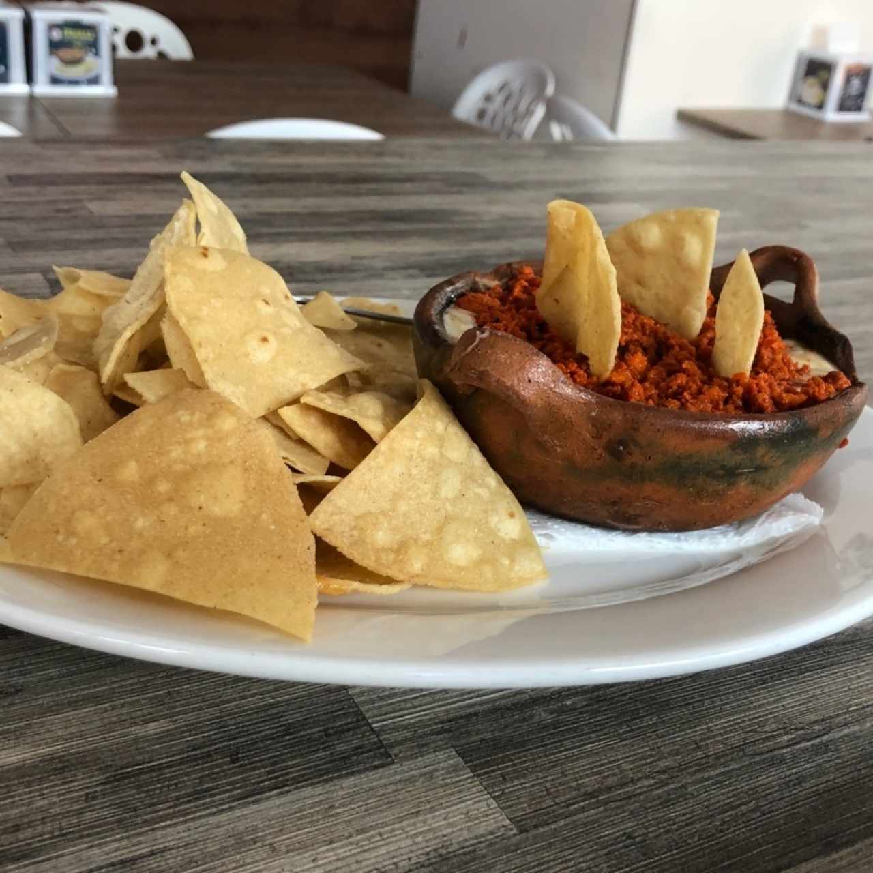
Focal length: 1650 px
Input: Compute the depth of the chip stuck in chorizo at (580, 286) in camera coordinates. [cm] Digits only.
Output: 52.8
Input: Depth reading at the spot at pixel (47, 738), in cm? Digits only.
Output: 43.1
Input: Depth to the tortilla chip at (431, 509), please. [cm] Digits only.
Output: 49.8
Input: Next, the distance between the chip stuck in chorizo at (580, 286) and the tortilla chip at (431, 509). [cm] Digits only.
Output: 9.0
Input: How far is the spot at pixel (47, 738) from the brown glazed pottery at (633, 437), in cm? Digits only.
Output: 19.2
